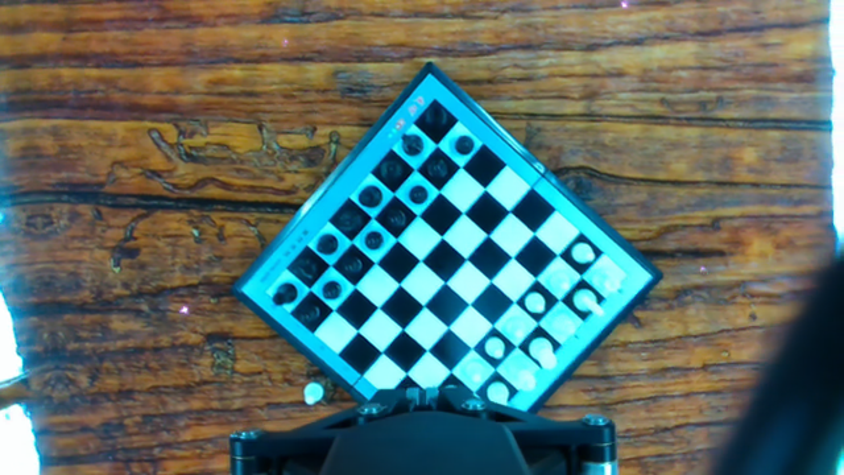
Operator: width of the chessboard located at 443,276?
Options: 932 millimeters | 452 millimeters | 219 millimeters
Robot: 219 millimeters
